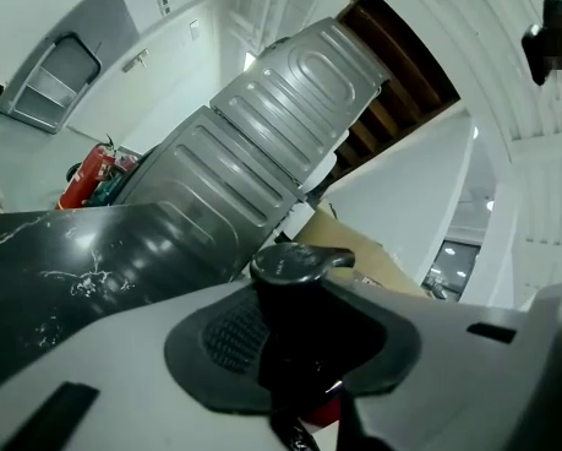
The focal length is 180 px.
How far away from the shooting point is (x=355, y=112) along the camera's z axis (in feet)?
2.26

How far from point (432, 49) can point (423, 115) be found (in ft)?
2.18

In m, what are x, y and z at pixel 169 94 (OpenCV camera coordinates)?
(-1.607, -1.751, 1.957)

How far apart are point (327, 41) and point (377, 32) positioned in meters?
0.91

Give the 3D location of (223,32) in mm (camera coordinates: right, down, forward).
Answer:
(-868, -2659, 1676)

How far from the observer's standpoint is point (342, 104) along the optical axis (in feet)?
2.18

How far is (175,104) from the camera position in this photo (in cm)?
221.7

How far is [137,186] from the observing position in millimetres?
535

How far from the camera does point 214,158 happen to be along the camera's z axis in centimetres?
59.0

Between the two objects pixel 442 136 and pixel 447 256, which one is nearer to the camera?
pixel 442 136

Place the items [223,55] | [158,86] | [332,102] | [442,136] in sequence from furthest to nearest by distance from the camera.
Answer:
1. [223,55]
2. [158,86]
3. [442,136]
4. [332,102]

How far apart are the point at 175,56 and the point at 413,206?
2954 mm

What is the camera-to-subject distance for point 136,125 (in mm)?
1864

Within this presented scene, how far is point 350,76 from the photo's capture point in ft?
2.13

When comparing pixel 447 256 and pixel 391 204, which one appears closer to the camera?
pixel 391 204

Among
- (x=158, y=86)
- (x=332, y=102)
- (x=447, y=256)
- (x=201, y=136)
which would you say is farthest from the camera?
(x=447, y=256)

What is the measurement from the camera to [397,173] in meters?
1.49

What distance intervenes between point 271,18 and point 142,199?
7.351 feet

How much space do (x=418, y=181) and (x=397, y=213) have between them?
325 mm

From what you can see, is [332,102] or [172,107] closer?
[332,102]

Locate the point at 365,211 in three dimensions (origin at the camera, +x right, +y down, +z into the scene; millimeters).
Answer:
(766, -111, 1585)

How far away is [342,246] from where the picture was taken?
617mm

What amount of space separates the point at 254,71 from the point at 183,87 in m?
2.47
